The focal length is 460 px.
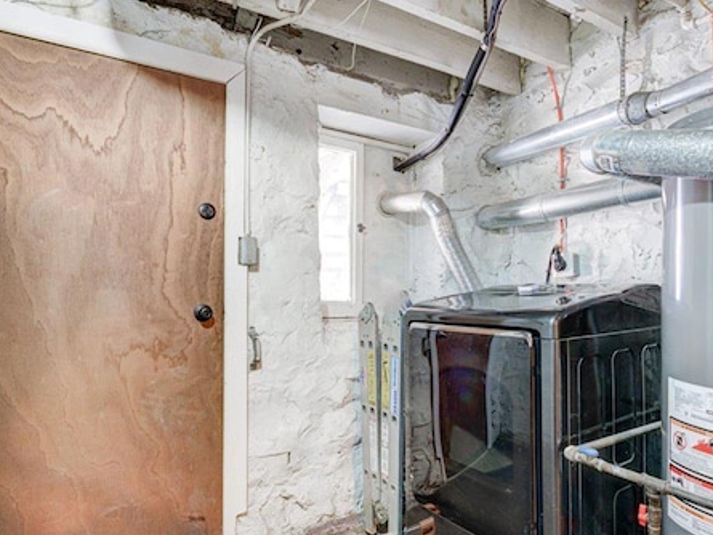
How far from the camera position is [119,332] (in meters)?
1.65

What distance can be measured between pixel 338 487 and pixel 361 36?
1.88m

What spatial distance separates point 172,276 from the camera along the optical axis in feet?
5.66

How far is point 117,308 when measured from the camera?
1650 millimetres

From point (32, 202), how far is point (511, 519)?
1.73m

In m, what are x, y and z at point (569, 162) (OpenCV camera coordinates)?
(0.94, -0.46, 1.98)

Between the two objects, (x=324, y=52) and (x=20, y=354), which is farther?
(x=324, y=52)

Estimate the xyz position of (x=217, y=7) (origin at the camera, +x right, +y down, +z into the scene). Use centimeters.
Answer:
(-52, -99, 190)

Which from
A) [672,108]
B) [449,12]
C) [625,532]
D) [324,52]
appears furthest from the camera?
[324,52]

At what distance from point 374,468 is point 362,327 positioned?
603 millimetres

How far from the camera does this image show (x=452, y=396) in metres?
1.45

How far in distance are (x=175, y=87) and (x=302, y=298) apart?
902 mm

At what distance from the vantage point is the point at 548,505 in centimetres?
114

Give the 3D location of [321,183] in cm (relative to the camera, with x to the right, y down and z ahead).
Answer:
(-17, -42, 241)

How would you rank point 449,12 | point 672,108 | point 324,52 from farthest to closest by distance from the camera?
point 324,52 → point 449,12 → point 672,108

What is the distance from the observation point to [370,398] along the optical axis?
198 centimetres

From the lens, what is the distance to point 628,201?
1541 millimetres

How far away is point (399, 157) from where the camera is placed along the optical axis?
2.53 m

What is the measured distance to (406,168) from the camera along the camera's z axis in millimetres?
2496

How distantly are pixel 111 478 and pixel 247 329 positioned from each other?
66cm

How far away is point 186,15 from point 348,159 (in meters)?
0.92

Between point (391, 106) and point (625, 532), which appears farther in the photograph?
point (391, 106)

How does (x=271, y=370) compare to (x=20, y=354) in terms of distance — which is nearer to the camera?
(x=20, y=354)
